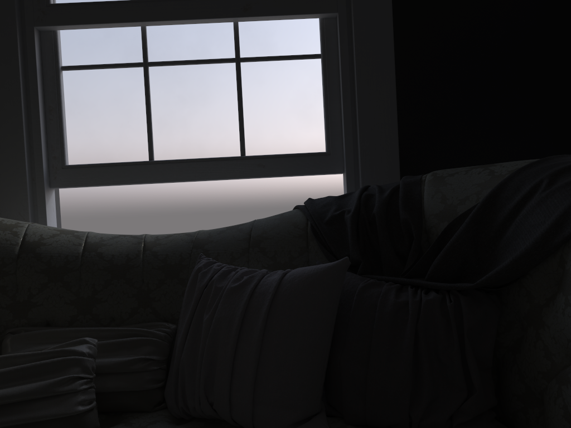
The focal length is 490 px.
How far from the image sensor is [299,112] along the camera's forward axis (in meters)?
2.32

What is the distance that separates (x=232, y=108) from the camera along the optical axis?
231cm

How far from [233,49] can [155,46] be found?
0.36m

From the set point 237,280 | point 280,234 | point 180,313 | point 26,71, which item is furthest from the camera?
point 26,71

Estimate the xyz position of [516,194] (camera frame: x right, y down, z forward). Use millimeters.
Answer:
(622, -79, 1333)

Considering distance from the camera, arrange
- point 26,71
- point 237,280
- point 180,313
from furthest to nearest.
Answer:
1. point 26,71
2. point 180,313
3. point 237,280

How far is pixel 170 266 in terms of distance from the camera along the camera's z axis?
1.70 metres

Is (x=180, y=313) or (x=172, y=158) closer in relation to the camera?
(x=180, y=313)

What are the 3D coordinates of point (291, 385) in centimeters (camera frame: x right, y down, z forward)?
(2, 41, 125)

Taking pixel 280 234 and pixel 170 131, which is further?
pixel 170 131

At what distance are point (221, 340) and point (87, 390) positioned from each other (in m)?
0.38

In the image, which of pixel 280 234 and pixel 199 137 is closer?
pixel 280 234

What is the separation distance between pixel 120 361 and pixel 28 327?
1.24 ft

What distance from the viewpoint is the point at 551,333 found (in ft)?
3.71

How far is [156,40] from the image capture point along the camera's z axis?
2299 millimetres

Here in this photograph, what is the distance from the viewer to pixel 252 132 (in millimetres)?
2317

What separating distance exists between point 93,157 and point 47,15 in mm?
654

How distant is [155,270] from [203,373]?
1.66 ft

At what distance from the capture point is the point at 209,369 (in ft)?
4.34

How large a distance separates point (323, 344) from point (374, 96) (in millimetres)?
1306

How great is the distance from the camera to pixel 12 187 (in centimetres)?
219

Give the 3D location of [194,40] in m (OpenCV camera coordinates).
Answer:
(-0.42, -0.85, 2.30)

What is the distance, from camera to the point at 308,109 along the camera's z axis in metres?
2.32
